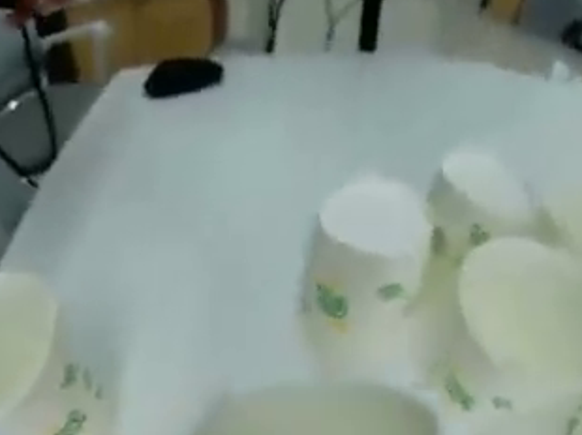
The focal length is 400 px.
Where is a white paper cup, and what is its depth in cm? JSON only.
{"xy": [368, 252], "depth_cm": 15.9}
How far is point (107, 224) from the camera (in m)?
0.282
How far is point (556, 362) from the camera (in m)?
0.130
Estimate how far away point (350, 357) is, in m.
0.213
